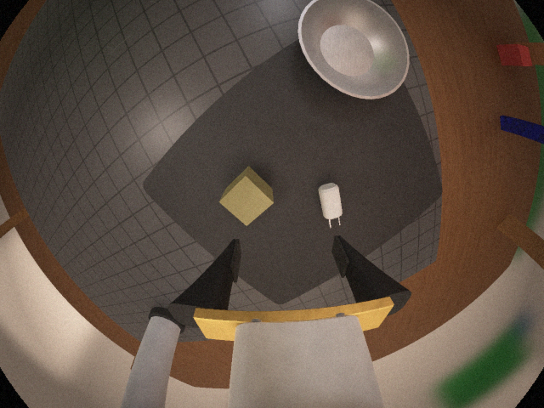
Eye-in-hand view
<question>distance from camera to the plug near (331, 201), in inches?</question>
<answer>8.8 inches or so.</answer>
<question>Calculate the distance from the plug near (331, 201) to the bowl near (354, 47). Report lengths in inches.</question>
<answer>The distance is about 7.4 inches.</answer>
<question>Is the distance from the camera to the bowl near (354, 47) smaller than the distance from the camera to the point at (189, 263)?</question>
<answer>yes</answer>
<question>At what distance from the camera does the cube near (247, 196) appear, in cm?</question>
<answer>Its depth is about 19.7 centimetres.</answer>
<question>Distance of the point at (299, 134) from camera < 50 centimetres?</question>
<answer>yes</answer>
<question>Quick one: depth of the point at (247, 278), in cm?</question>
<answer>It's roughly 30.0 centimetres from the lens.</answer>
